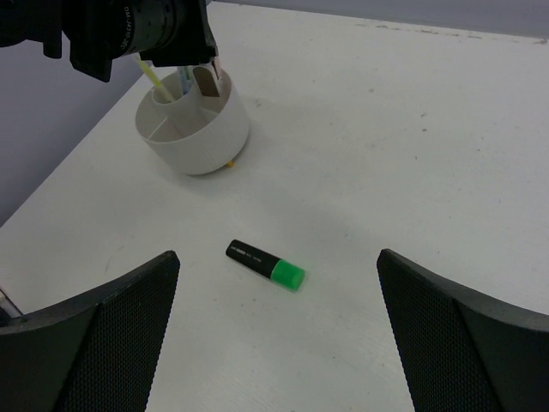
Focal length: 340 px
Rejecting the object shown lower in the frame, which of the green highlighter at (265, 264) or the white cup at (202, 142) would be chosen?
The white cup
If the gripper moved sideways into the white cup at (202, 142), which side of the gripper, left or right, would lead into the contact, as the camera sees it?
Left
